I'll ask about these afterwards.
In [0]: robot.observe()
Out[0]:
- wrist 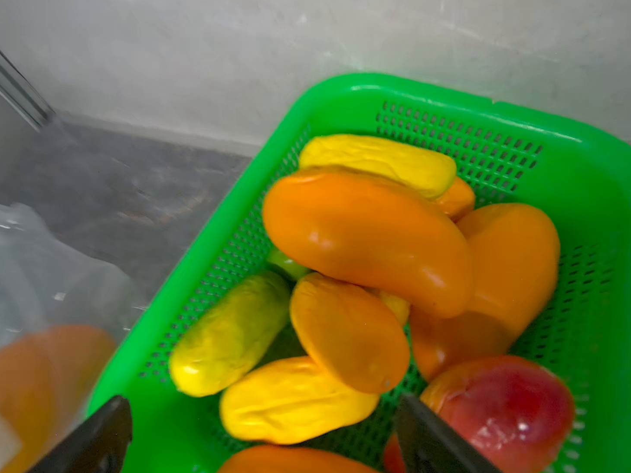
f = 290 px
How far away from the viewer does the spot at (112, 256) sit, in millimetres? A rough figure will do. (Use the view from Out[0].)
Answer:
310 mm
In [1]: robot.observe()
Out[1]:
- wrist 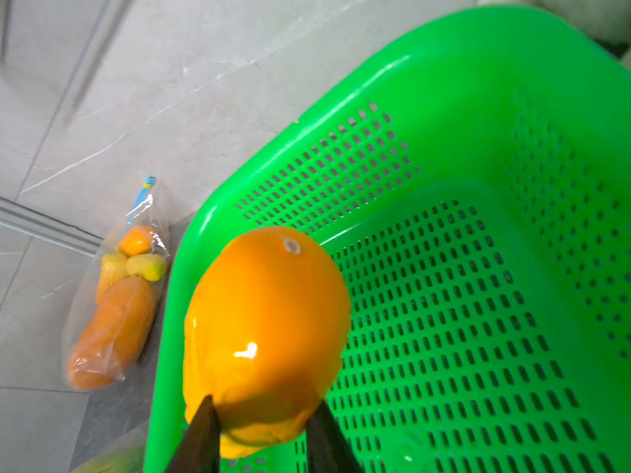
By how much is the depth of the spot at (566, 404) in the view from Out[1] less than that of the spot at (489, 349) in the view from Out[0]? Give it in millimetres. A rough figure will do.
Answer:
71 mm
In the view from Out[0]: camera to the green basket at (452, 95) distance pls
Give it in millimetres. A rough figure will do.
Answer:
251 mm
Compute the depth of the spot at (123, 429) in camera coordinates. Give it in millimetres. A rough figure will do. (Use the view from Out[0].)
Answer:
80 mm
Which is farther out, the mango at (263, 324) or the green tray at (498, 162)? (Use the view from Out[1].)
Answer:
the green tray
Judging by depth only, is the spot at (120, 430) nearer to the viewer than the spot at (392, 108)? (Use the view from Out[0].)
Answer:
yes
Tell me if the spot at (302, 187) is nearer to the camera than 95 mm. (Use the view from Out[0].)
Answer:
no
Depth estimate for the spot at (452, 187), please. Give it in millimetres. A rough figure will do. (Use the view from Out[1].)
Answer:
220 mm
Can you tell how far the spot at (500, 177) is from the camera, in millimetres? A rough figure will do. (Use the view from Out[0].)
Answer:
272 mm
